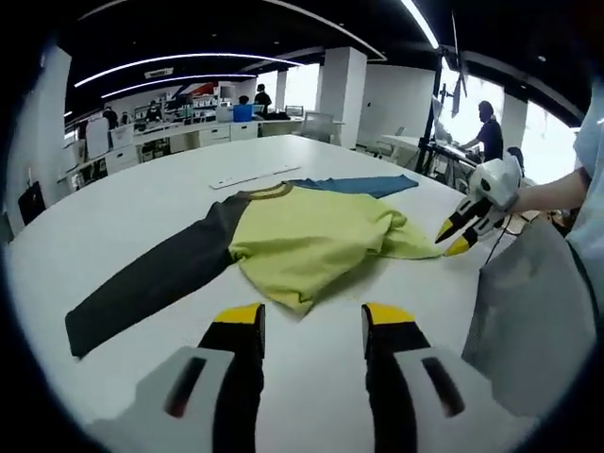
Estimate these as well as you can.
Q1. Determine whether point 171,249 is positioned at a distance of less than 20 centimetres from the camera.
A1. no

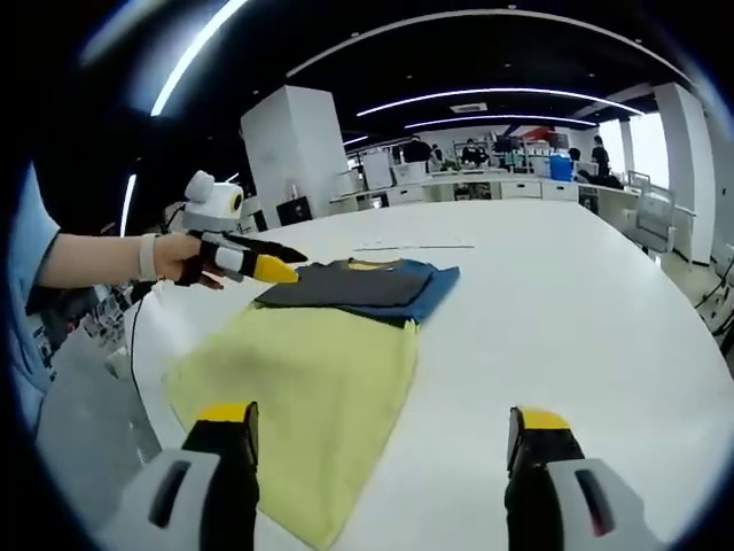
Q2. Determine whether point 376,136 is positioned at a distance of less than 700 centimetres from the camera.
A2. yes

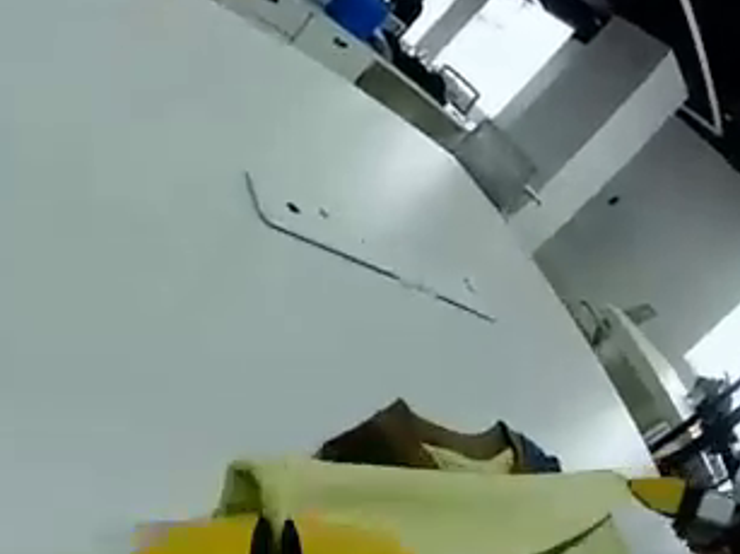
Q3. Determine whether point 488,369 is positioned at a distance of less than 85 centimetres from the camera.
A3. yes

